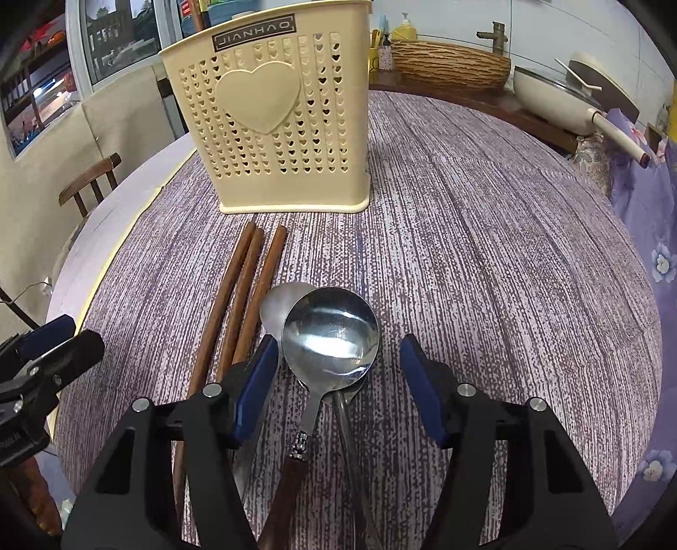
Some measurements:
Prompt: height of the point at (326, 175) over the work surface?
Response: around 3 centimetres

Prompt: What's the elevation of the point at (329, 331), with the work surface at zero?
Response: around 2 centimetres

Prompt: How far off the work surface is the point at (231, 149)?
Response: around 6 centimetres

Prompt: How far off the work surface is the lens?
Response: around 13 centimetres

